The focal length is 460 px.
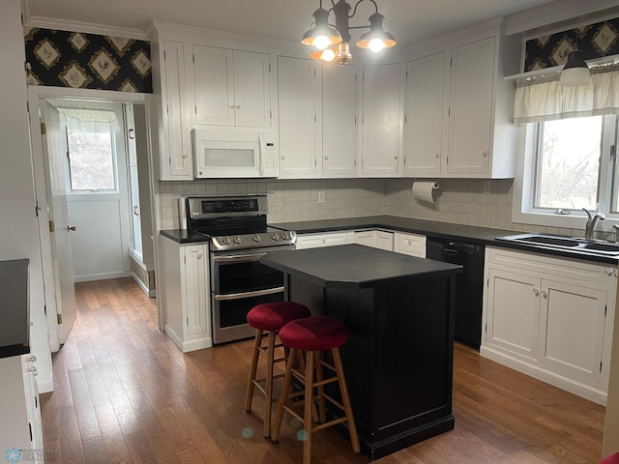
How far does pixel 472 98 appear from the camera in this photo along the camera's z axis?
3855 mm

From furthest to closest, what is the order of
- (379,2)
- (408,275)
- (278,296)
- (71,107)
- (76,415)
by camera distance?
(71,107) → (278,296) → (379,2) → (76,415) → (408,275)

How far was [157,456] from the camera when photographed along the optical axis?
231cm

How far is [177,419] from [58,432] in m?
0.63

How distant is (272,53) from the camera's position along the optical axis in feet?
13.6

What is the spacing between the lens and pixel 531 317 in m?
3.13

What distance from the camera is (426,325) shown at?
2404mm

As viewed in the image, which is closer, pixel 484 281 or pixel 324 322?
pixel 324 322

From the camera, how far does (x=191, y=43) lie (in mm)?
3770

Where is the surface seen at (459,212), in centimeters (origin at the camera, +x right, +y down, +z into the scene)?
(142, -19, 436)

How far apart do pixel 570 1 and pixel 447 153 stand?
1.41 metres

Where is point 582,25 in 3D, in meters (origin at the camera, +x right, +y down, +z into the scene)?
(1.96, -1.48, 3.31)

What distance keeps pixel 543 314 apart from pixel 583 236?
0.76 meters

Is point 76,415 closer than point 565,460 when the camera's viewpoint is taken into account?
No

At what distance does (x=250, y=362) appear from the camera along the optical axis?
3463 millimetres

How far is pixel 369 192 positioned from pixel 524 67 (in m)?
2.01

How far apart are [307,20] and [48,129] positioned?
7.31 ft

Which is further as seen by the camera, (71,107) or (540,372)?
(71,107)

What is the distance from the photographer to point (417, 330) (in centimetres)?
238

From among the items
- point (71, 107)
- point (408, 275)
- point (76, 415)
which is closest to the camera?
point (408, 275)

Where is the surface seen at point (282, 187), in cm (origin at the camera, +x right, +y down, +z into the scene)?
(-27, -45, 464)

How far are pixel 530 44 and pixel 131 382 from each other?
3934mm

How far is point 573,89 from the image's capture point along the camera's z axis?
3.31m
